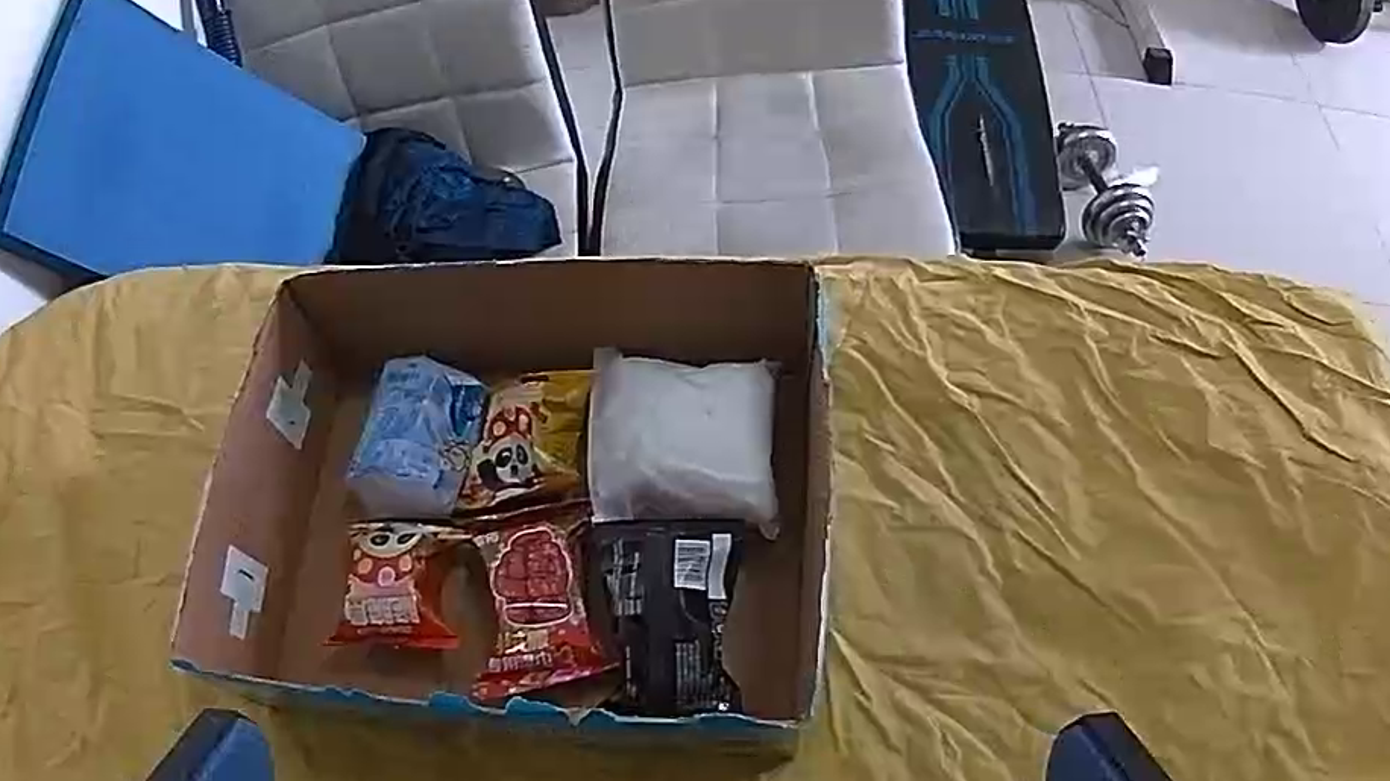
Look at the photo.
Input: Depth estimate for the white pillow at <676, 439>, please. (Unit: inches) No need to be exact. Reply in plain English.
Output: It's roughly 20 in from the lens.
Input: narrower than 8 in, the white pillow at <676, 439>? (yes/no)
Output: yes
Input: I want to know how far the box at <263, 583> is from the camera. (Unit: inches) No need to be exact. Reply in plain English.
Output: I'd estimate 21 in.
Input: Quick one: depth of the snack bag at <531, 452>? (Unit: inches) No need to be exact. Reply in plain English.
Output: 21 in or so.
